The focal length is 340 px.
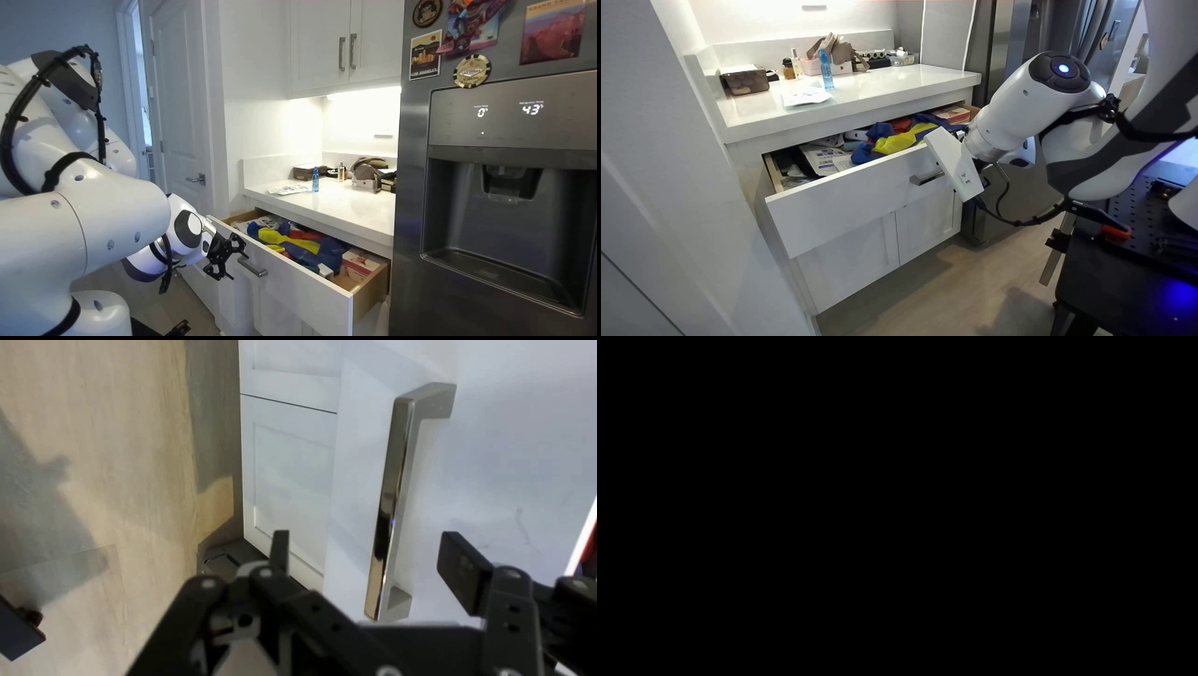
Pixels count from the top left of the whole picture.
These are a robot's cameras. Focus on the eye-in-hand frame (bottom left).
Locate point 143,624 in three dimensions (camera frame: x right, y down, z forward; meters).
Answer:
(-0.433, 0.319, 0.940)

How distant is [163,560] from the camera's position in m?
0.91

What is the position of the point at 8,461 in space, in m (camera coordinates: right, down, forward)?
(-0.549, -0.089, 0.643)

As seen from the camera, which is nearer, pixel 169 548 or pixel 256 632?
pixel 256 632

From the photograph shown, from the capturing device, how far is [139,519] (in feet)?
2.74

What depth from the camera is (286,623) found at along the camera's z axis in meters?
0.10

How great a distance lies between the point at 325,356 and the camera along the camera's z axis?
1.811ft

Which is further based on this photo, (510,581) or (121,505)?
(121,505)

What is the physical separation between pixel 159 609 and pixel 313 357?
0.78 meters

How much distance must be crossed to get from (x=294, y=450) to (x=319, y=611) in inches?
23.45

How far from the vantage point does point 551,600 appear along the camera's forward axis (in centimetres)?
11.3

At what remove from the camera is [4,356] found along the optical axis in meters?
0.59

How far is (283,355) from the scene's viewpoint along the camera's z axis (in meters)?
0.63

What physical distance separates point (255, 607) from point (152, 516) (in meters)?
0.82

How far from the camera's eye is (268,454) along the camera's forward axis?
2.464ft

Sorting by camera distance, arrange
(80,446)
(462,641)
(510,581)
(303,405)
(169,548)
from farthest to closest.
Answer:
(169,548)
(80,446)
(303,405)
(510,581)
(462,641)

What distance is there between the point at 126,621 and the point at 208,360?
0.70 metres
